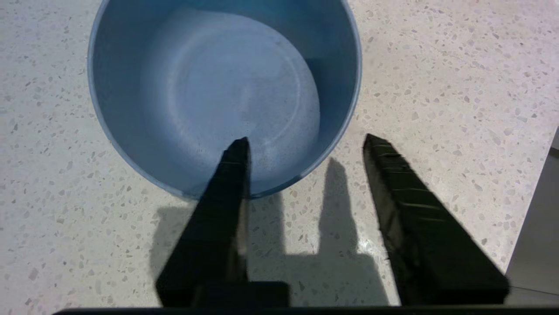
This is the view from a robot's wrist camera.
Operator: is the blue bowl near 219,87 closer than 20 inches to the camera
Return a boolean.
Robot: true
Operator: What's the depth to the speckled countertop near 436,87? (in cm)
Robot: 18.8 centimetres
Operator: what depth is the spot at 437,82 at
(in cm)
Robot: 18.9 centimetres
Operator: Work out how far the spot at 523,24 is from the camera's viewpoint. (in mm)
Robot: 200 millimetres
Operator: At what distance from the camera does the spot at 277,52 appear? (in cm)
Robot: 18.5 centimetres
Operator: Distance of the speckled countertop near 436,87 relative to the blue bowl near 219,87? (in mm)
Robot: 146 millimetres
